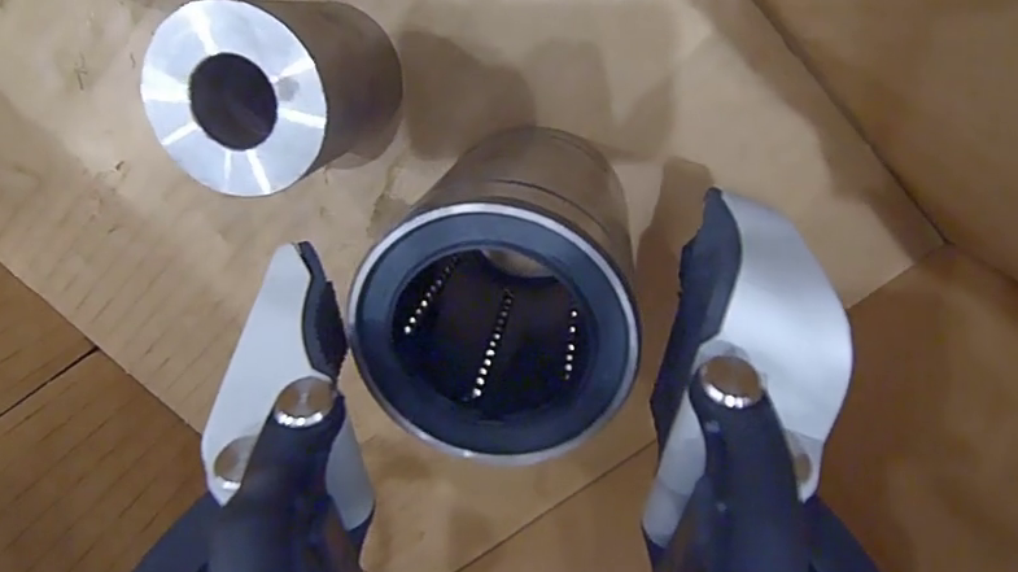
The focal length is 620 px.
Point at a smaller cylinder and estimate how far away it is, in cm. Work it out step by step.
Location: (256, 94)
Edge pixels: (266, 193), (275, 1)
Apparent size = sqrt((275 - 266)^2 + (193 - 1)^2) = 192 px
Actual size ≈ 3.6 cm
Distance = focal length * actual size / apparent size = 620 * 3.6 / 192 = 11.6 cm
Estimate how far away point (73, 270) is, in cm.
19.2
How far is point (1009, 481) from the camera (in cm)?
10.2
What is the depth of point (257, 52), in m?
0.113
